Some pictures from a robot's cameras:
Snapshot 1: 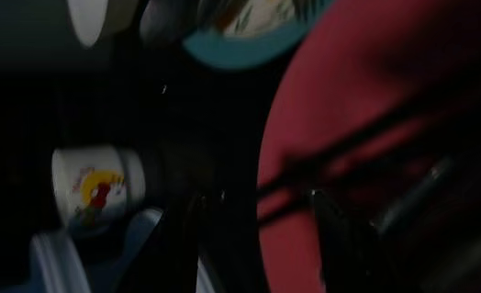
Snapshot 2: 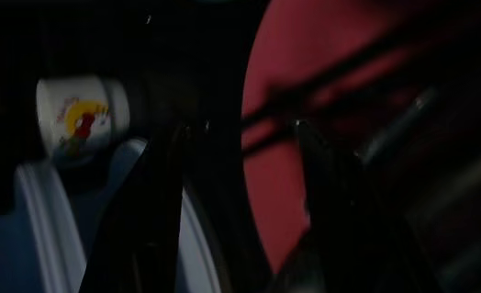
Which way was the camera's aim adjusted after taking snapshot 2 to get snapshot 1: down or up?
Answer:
Up
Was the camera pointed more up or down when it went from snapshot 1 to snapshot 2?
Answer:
Down
